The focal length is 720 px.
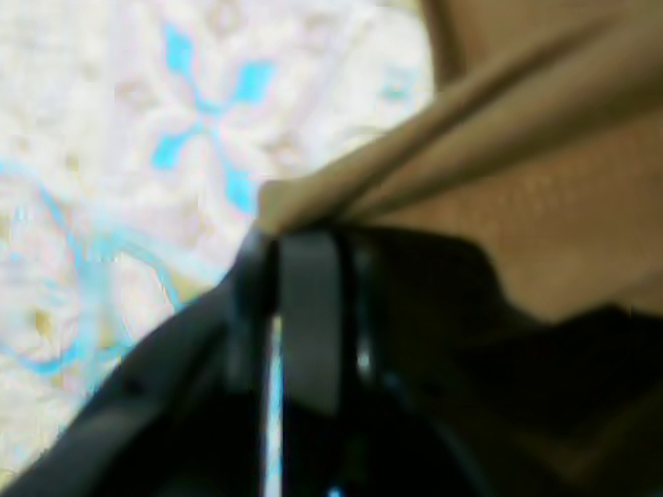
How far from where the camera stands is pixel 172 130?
9.50 inches

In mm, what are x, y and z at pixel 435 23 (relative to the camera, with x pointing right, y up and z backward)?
(25, 55, -187)

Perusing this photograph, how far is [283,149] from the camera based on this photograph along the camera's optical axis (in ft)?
0.717

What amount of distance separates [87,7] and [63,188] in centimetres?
6.6

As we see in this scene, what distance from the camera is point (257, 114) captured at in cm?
22.2

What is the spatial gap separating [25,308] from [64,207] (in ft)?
0.185

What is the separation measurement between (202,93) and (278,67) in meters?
0.030

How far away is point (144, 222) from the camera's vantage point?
0.255 metres

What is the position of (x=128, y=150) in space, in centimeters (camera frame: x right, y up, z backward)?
(-7.1, 3.3, -25.3)

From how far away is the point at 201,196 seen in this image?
0.239m

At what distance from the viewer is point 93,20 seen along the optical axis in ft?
0.830

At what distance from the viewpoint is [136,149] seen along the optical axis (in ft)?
0.826

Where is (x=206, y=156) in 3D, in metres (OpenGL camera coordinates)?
(-0.040, 0.029, -0.235)

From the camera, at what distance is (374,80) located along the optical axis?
19.9cm

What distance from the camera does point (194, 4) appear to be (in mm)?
228

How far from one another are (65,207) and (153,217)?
4.8cm
